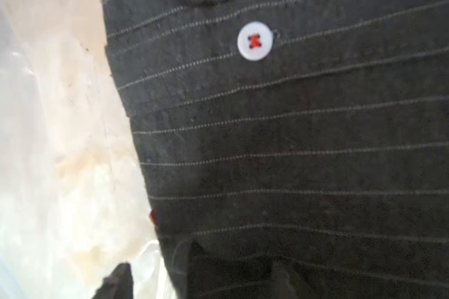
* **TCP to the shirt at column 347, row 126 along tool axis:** 24 mm
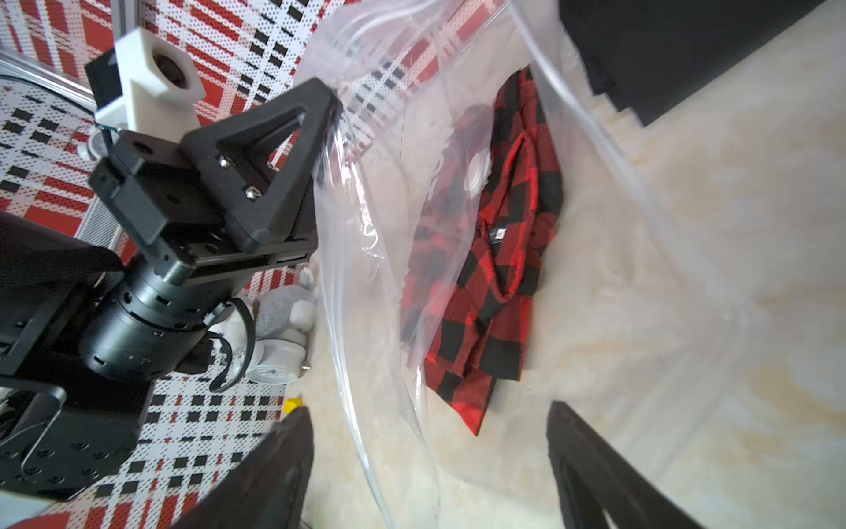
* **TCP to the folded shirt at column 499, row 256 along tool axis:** 202 mm
